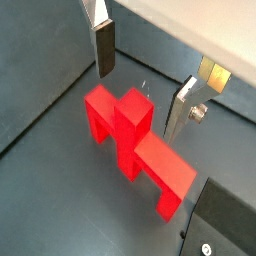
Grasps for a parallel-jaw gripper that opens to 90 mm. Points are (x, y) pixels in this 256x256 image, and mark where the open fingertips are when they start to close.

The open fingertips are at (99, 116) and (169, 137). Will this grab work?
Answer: Yes

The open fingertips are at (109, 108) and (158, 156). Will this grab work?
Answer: Yes

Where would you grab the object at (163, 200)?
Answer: [[107, 148], [162, 122]]

